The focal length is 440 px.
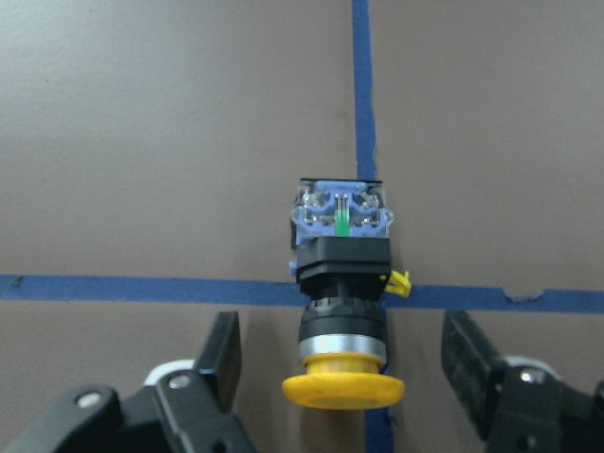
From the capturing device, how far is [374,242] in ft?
0.50

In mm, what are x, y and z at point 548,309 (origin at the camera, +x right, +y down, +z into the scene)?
(96, 34, 176)

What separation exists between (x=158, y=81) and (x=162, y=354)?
0.436ft

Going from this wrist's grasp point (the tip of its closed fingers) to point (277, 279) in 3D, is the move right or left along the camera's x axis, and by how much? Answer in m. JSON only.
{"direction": "left", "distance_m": 0.024}

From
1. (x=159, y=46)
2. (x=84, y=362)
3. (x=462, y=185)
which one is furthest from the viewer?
(x=159, y=46)

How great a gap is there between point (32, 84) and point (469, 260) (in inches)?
8.62

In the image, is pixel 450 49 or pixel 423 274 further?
pixel 450 49

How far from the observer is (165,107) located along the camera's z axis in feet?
0.69

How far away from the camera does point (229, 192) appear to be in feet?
0.63

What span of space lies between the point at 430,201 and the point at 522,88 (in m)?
0.09

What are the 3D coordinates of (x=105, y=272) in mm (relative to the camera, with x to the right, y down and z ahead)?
(-80, 19, 173)

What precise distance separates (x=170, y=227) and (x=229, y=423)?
114 millimetres

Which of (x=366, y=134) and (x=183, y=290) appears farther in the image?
(x=366, y=134)

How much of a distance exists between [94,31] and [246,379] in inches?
7.67

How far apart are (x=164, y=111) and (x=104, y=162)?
37 millimetres

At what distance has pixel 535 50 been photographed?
24.3 centimetres

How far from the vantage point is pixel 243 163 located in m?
0.20

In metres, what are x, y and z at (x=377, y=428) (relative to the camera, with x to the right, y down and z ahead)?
(0.024, 0.071, 0.153)

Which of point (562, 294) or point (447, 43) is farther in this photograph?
point (447, 43)

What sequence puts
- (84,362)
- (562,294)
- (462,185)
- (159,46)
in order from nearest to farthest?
(84,362)
(562,294)
(462,185)
(159,46)

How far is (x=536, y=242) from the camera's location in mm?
189

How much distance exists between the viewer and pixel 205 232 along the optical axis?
18.2 centimetres

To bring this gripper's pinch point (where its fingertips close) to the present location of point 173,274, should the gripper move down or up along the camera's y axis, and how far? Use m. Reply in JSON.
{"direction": "up", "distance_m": 0.019}

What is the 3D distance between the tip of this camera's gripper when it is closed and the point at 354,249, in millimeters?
32

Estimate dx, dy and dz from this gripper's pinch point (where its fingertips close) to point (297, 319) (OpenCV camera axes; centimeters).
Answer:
(-1.6, -0.2, 1.0)

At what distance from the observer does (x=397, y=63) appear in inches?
9.15

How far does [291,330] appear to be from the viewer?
16.7 cm
